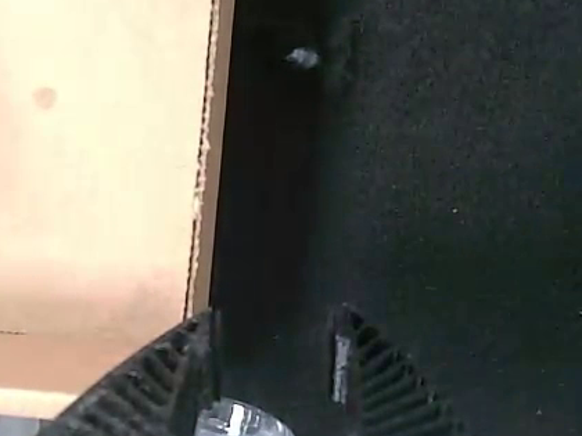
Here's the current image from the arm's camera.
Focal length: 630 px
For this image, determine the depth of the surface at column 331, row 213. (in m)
around 0.177 meters
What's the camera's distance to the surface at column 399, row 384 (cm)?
around 11.3 centimeters
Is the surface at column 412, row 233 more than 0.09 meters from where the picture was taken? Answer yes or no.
yes
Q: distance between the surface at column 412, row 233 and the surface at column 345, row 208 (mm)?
around 20 millimeters
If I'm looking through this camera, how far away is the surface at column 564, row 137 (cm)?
around 17.8 centimeters
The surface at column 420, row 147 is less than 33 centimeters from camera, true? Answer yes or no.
yes
